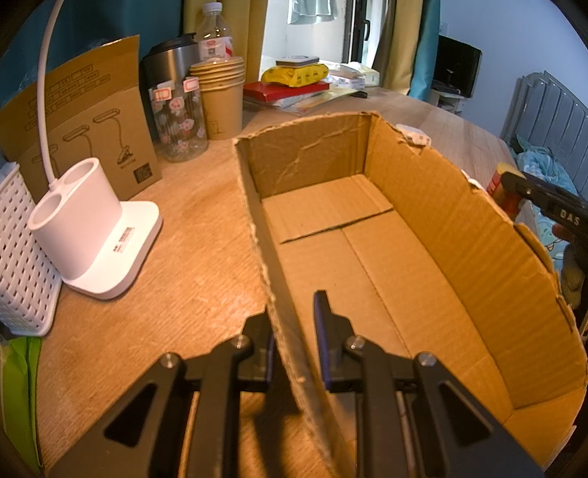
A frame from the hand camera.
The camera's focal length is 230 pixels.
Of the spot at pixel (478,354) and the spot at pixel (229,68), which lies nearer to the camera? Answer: The spot at pixel (478,354)
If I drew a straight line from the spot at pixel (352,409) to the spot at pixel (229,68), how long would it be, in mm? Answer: Roughly 347 millimeters
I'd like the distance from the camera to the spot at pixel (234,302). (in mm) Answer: Roughly 141 millimeters
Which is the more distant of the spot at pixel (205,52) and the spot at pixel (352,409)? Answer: The spot at pixel (205,52)
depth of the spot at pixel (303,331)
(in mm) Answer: Roughly 128 millimeters
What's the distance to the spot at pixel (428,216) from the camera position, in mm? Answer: Roughly 150 millimeters
